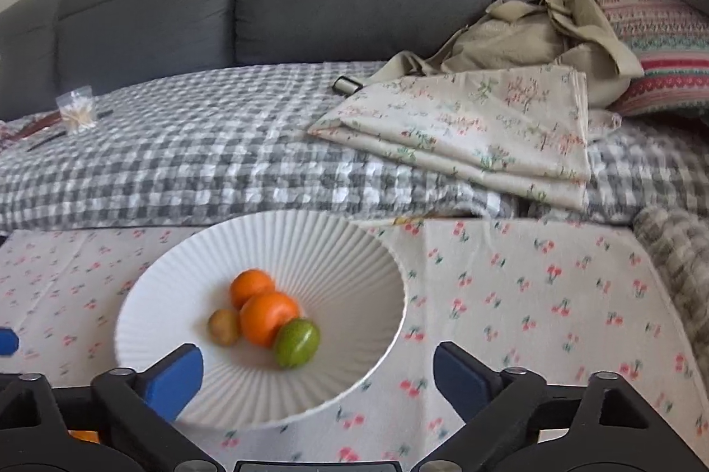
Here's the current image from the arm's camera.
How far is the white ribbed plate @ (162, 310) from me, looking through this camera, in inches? 12.3
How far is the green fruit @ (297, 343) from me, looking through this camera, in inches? 10.2
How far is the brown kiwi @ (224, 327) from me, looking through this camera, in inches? 11.5
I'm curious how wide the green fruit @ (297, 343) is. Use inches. 1.4
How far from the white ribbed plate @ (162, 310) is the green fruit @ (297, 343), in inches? 4.9
